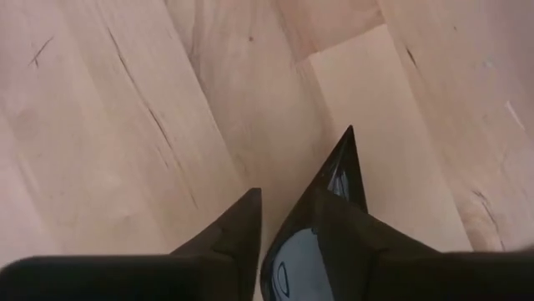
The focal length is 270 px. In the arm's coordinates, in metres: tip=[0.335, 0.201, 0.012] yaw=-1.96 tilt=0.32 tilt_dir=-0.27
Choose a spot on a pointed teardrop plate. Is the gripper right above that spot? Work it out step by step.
Pointed teardrop plate: at (322, 191)
Spot straight below the gripper: (287, 188)
Offset right in the image ≈ 0.011 m
Offset up in the image ≈ 0.005 m
Image right, in the arm's axes = (cos(yaw), sin(yaw)) = (cos(-1.96), sin(-1.96)) = (-0.379, -0.925)
Image up, in the arm's axes = (-sin(yaw), cos(yaw)) = (0.925, -0.379)
Move = offset right * image right + offset up * image up = 0.011 * (-0.379, -0.925) + 0.005 * (0.925, -0.379) = (0.000, -0.012) m
New position = tip + move = (0.335, 0.201) + (0.000, -0.012) = (0.335, 0.189) m
Distance to move = sqrt(0.000^2 + (-0.012)^2) = 0.012 m
Lined up (within 0.02 m)? 0.012 < 0.02, so yes
